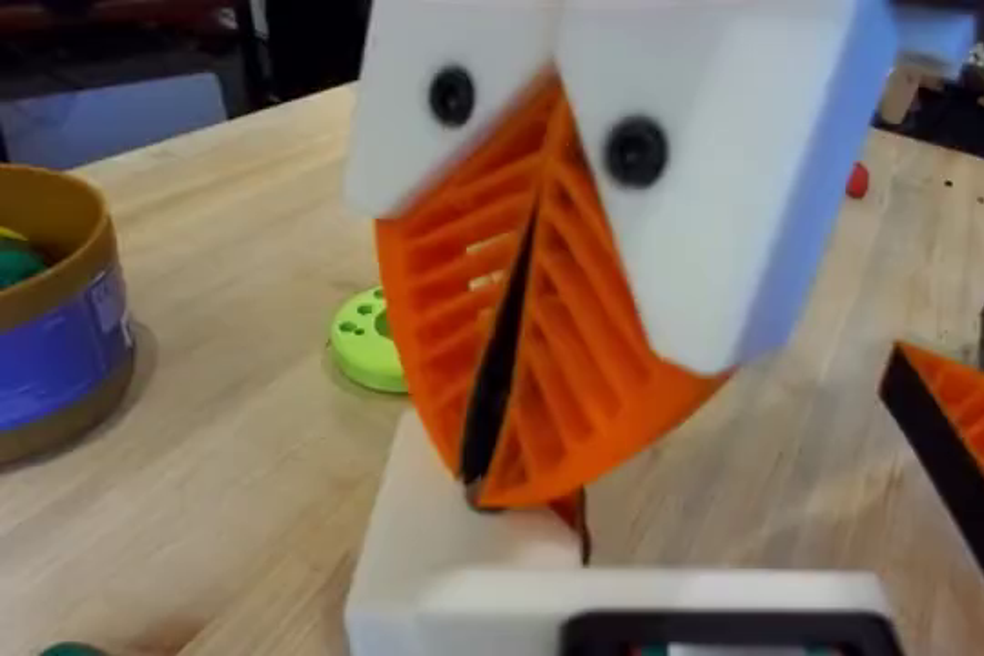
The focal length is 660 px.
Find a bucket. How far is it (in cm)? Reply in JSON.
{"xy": [55, 310], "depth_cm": 29.0}
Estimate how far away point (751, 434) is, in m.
0.403
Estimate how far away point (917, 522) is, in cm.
36.5
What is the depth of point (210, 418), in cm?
35.8
